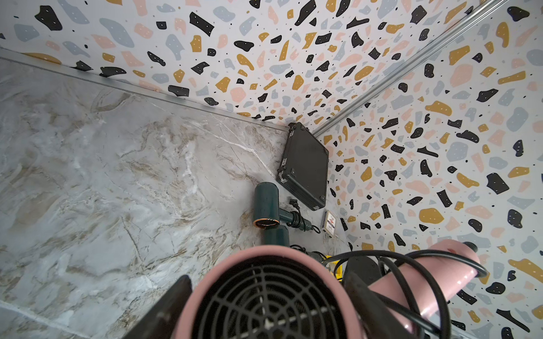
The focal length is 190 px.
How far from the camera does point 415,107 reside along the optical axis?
0.692 metres

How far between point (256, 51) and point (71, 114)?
417 millimetres

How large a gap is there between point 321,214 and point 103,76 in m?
0.762

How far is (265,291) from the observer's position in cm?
7.3

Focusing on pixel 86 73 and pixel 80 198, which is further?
pixel 86 73

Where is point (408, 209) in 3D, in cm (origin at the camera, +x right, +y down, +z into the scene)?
(52.3, 11.4, 71.0)

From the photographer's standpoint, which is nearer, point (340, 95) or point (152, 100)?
point (152, 100)

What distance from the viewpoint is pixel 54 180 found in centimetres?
32.2

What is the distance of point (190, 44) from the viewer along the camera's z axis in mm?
428

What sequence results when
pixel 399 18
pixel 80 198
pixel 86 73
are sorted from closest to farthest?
1. pixel 80 198
2. pixel 86 73
3. pixel 399 18

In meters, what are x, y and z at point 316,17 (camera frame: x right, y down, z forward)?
(0.116, -0.356, 0.456)

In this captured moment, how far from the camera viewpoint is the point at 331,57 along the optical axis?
22.67 inches

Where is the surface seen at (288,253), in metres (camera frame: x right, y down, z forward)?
(0.008, 0.029, 0.077)

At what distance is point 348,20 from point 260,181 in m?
0.470

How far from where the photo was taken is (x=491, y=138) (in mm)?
565

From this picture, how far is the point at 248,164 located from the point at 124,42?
1.277 ft

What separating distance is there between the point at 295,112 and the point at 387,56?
34.4 cm

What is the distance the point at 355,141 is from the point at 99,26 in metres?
0.862

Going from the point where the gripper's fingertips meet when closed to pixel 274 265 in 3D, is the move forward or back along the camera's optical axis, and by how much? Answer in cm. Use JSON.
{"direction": "back", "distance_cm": 1.9}

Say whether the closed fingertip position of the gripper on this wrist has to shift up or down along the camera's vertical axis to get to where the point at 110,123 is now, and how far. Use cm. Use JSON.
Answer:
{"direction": "up", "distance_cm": 15.6}

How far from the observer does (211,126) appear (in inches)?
22.43

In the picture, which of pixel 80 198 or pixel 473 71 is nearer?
pixel 80 198

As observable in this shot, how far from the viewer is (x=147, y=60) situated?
433 millimetres

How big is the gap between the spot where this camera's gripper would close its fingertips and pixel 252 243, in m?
0.447

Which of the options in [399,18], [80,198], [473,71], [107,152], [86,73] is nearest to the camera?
[80,198]

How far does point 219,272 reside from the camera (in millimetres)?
73

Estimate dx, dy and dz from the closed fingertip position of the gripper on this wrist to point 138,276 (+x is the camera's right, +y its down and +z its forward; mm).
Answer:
(-237, 121, 253)
